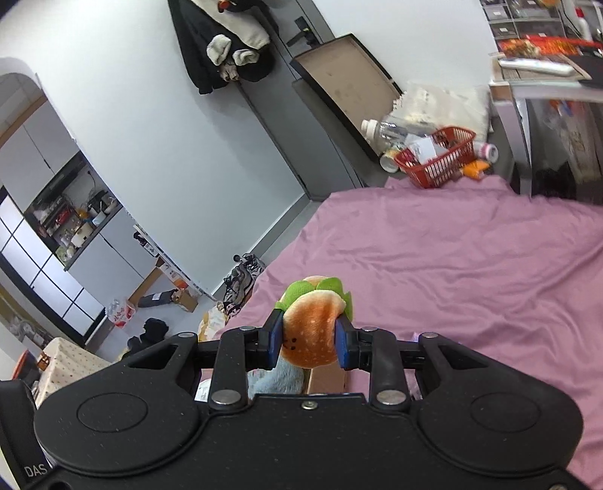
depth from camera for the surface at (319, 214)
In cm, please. Approximately 78.1 centimetres.
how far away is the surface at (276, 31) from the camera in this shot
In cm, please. The depth is 100.0 centimetres.
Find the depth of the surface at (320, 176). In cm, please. 170.4 centimetres.
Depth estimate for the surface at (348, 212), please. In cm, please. I'd estimate 70.6 centimetres.
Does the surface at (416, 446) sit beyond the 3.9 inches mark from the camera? No.
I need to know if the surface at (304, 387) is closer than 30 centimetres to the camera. No.
